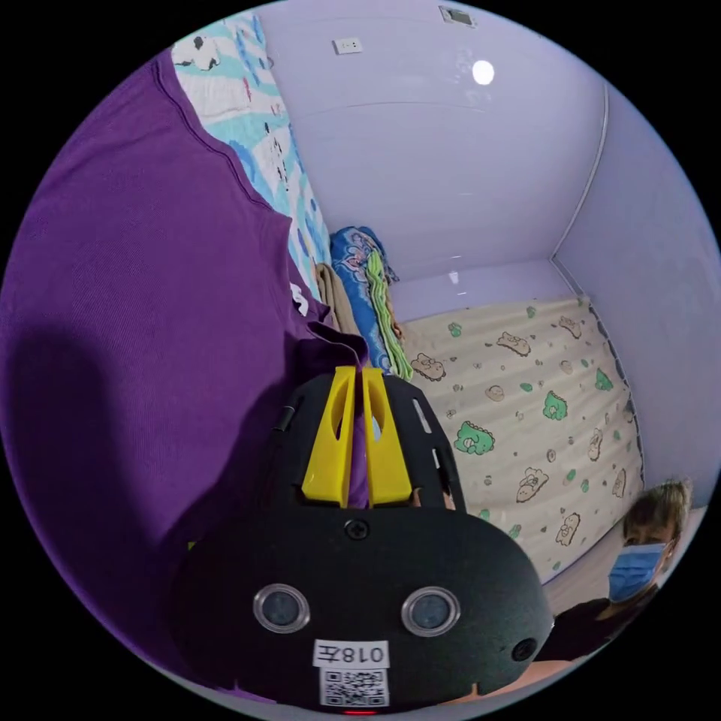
depth of the cartoon-print curtain at (526, 420)
[centimetres] Number only.
99.5
depth of the spot at (499, 327)
[centimetres] Number only.
122.8
depth of the spot at (468, 426)
[centimetres] Number only.
103.0
depth of the spot at (403, 221)
[centimetres] Number only.
104.8
depth of the spot at (318, 261)
[centimetres] Number only.
57.0
depth of the spot at (511, 375)
[centimetres] Number only.
108.8
Let me know the depth of the spot at (523, 300). [centimetres] Number only.
128.8
What's the range from the camera to the spot at (504, 339)? [centimetres] Number only.
119.0
